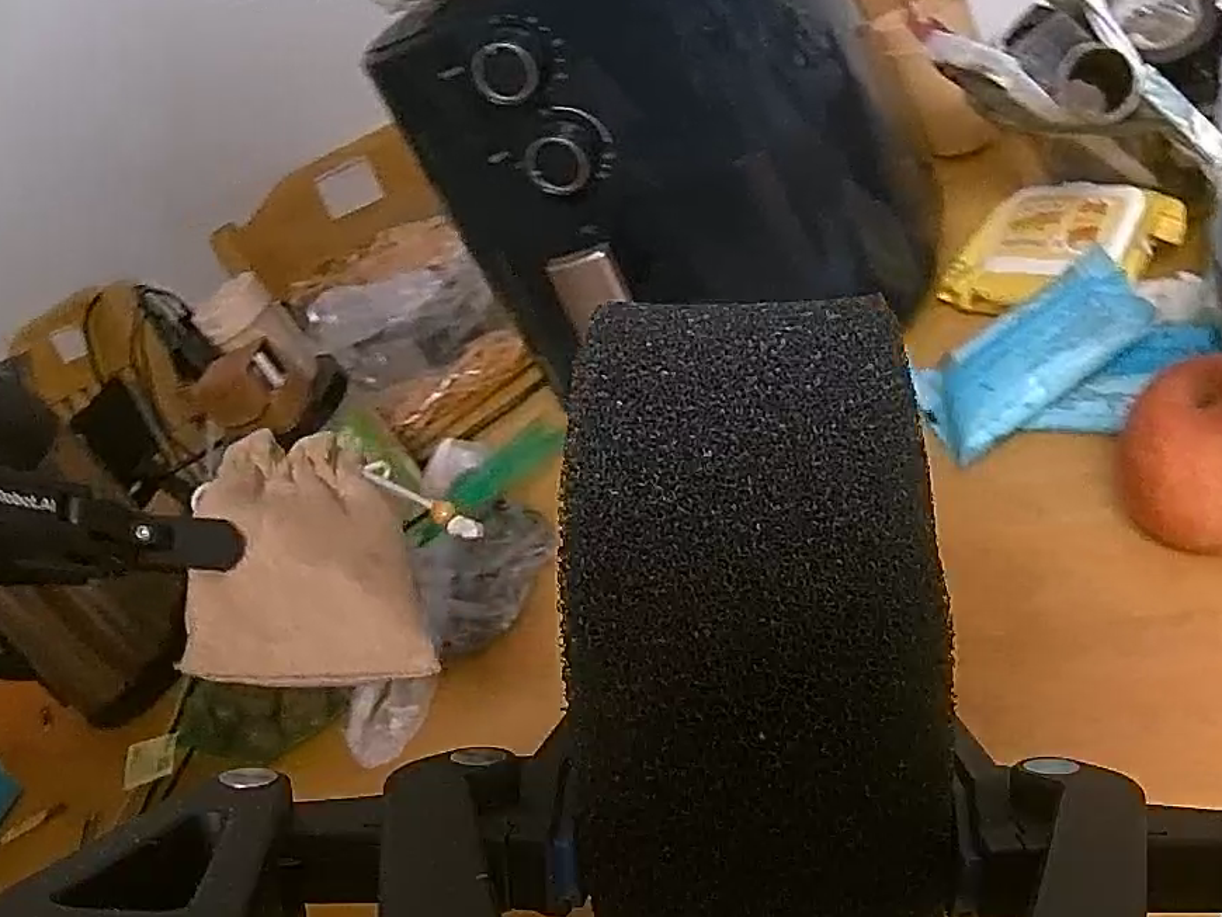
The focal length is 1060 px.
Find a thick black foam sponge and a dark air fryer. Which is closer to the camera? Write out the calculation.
Thick black foam sponge: pixel (752, 577), depth ≈ 10.5 cm
Dark air fryer: pixel (642, 114), depth ≈ 47.2 cm
Depths: 10.5 < 47.2
Answer: thick black foam sponge
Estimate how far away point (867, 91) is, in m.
0.544
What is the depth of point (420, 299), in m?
0.784
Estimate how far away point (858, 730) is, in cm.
10.2
